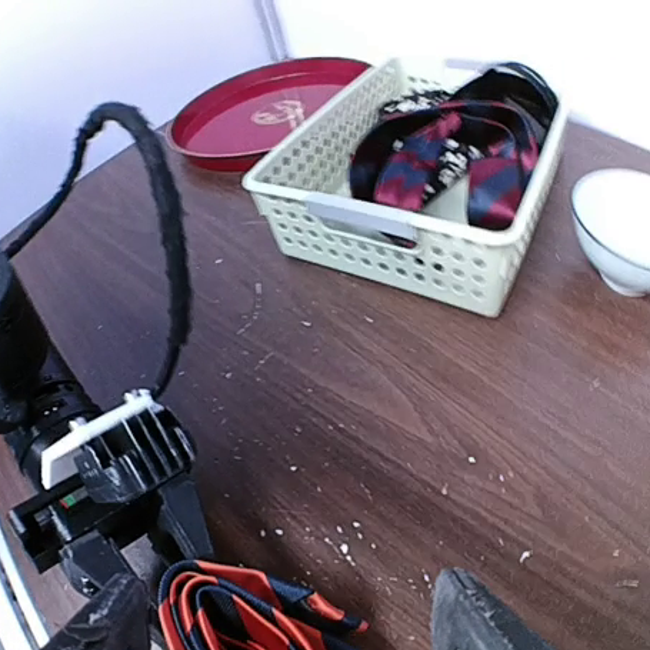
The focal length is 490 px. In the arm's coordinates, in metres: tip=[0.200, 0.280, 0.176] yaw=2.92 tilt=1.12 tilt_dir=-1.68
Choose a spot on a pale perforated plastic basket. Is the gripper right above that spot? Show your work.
Pale perforated plastic basket: at (462, 265)
Where the gripper would land: (366, 644)
Error right in the picture ≈ 0.091 m
Error up in the picture ≈ 0.209 m
Picture right, in the arm's axes = (cos(yaw), sin(yaw)) = (cos(2.92), sin(2.92)) = (-0.976, 0.220)
Picture up, in the arm's axes = (-sin(yaw), cos(yaw)) = (-0.220, -0.976)
Move = error right · picture right + error up · picture up = 0.091 · (-0.976, 0.220) + 0.209 · (-0.220, -0.976) = (-0.135, -0.184) m
New position = tip + move = (0.200, 0.280) + (-0.135, -0.184) = (0.065, 0.096) m
Length of the move = √((-0.135)² + (-0.184)²) = 0.228 m
Lined up (within 0.02 m)? 0.228 ≥ 0.02, so no
